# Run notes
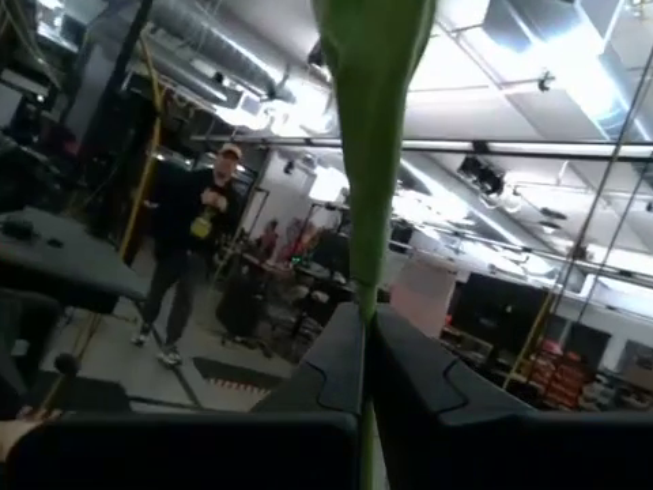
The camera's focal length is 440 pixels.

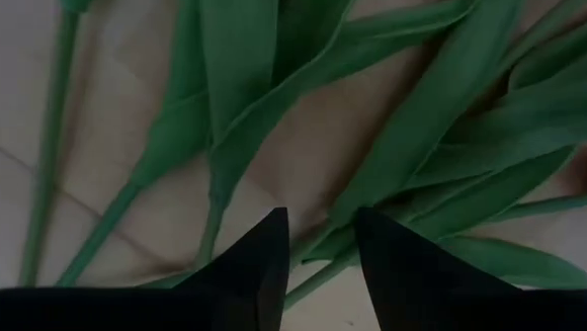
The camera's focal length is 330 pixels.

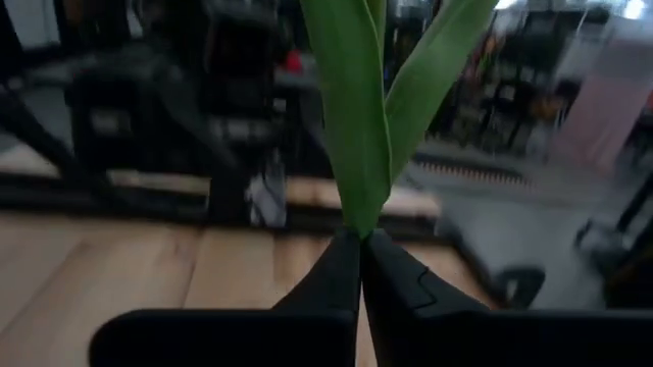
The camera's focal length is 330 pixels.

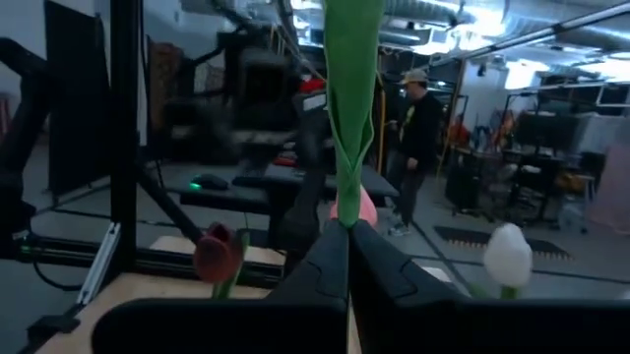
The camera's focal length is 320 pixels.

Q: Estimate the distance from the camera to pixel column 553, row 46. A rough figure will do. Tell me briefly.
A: Pixel column 553, row 46 sits 4.5 m from the camera.
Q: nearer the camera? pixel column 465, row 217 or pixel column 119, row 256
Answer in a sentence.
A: Between pixel column 465, row 217 and pixel column 119, row 256, the lens is nearest to pixel column 119, row 256.
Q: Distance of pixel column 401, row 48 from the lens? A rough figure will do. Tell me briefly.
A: Pixel column 401, row 48 is at a depth of 5.1 m.
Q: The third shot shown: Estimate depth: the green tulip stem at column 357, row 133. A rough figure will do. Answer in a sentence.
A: In camera coordinates, the green tulip stem at column 357, row 133 has a depth of 0.1 m.
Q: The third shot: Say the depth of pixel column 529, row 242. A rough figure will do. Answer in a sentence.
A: From where the picture was taken, pixel column 529, row 242 is about 2.3 m away.
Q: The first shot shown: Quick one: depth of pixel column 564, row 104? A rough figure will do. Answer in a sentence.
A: The picture puts pixel column 564, row 104 at a depth of 3.5 m.
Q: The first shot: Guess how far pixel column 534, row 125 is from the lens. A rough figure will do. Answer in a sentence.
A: From the lens, pixel column 534, row 125 is about 4.0 m away.
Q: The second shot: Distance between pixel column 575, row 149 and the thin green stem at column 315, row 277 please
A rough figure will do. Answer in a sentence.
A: Going straight from pixel column 575, row 149 to the thin green stem at column 315, row 277 covers 0.1 m.
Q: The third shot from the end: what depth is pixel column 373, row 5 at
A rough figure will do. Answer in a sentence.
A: Along the camera's viewing axis, pixel column 373, row 5 is 0.1 m out.
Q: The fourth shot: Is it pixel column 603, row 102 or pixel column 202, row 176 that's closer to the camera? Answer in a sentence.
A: Between pixel column 603, row 102 and pixel column 202, row 176, the one closer to the camera is pixel column 202, row 176.
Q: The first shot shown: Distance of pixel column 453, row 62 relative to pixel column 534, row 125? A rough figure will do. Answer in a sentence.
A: The vector from pixel column 534, row 125 to pixel column 453, row 62 has a length of 1.0 m.
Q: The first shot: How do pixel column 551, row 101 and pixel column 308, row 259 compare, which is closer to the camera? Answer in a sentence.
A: In the depth comparison of pixel column 551, row 101 and pixel column 308, row 259, the closer one is pixel column 551, row 101.
